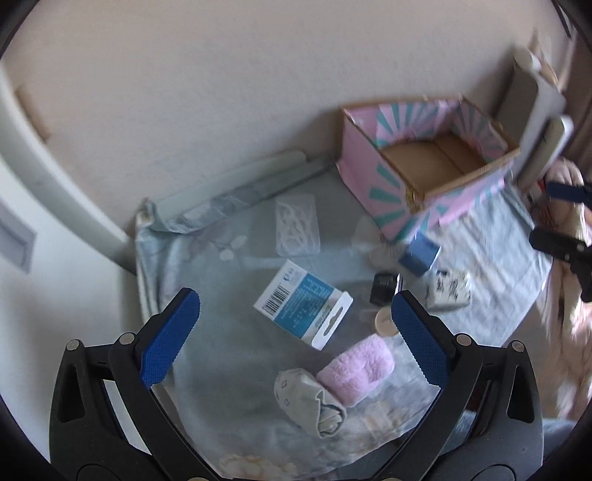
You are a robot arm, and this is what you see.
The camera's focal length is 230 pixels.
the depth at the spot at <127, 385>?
43 millimeters.

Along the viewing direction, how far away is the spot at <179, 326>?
84 millimeters.

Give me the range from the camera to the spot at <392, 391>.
217 millimeters.

